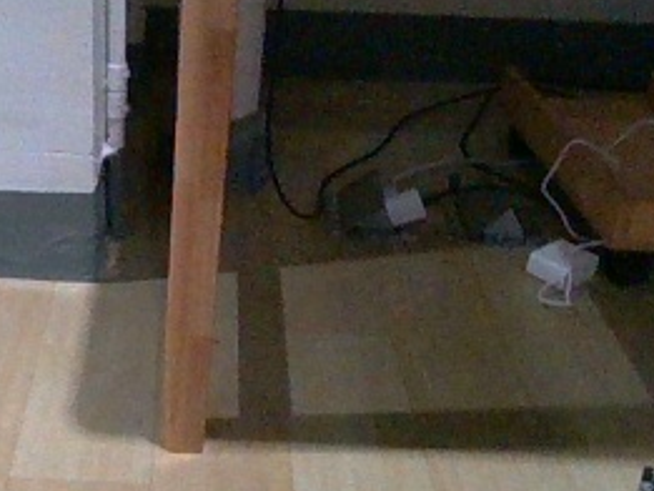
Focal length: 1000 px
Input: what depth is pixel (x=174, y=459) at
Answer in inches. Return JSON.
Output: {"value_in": 34.4}
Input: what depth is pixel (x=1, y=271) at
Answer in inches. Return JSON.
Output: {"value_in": 39.9}
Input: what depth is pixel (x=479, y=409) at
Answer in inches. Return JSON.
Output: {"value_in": 39.3}
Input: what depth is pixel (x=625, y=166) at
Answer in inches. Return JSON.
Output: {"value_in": 52.6}
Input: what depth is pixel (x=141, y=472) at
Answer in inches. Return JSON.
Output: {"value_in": 33.6}
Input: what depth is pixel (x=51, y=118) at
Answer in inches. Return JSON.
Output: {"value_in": 36.3}
